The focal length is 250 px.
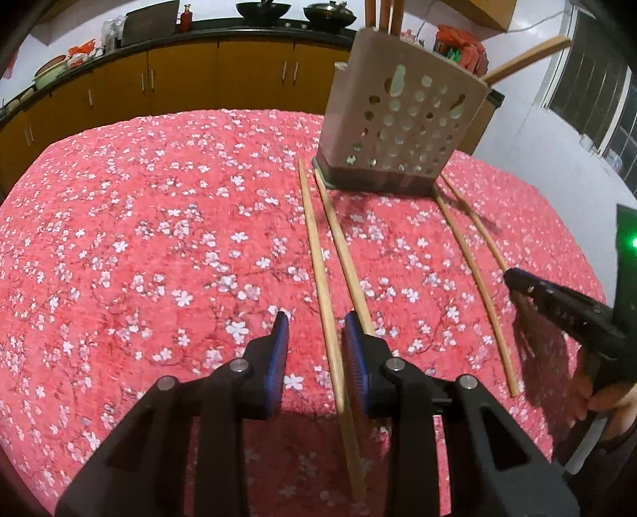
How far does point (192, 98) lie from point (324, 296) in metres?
1.365

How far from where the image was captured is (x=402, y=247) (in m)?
0.187

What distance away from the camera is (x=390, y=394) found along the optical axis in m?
0.067

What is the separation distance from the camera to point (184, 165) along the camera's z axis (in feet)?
0.655

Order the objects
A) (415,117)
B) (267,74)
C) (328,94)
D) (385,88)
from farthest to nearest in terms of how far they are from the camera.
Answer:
(328,94)
(267,74)
(415,117)
(385,88)

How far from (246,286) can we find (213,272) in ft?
0.075

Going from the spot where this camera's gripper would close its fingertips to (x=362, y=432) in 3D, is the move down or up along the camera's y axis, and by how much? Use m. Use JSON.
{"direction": "down", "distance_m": 0.054}

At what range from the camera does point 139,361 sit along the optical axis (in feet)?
0.317

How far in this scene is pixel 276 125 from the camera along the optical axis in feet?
0.919

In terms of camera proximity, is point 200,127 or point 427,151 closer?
point 427,151

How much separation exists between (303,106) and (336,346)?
1.382m

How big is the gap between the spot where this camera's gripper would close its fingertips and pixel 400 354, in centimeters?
5.4

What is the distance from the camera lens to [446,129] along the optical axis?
178 millimetres

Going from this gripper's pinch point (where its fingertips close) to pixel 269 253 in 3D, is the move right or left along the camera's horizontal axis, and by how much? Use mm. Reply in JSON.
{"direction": "left", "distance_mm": 31}

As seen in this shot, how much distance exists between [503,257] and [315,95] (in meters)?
1.299

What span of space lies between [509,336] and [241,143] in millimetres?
325

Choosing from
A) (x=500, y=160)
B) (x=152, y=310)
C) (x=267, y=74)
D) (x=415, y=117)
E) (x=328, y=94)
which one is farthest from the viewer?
(x=500, y=160)

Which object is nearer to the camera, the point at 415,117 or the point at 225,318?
the point at 225,318

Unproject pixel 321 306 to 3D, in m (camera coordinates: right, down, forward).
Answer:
(0.002, 0.027, 0.139)

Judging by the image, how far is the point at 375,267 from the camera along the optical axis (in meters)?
0.168

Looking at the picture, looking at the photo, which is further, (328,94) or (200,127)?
(328,94)

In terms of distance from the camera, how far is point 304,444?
0.094 m

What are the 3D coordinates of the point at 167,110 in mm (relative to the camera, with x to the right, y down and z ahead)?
(-817, -807, 955)

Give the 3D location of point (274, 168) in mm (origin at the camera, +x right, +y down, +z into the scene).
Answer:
(-41, -86, 218)

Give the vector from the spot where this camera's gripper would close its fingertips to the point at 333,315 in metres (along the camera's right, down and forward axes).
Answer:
(0.009, -0.003, 0.005)

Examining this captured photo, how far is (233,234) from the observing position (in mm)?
162

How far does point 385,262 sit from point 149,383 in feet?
0.556
